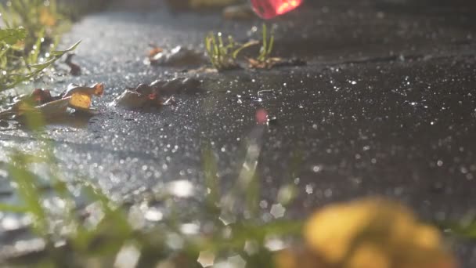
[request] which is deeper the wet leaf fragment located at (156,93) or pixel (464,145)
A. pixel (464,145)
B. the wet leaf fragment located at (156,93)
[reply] B.
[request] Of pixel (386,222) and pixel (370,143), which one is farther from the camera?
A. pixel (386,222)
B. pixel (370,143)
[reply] B.
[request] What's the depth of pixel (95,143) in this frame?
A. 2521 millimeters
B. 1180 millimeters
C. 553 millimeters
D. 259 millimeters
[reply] C.
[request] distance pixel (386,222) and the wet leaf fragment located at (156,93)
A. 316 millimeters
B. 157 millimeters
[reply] A.
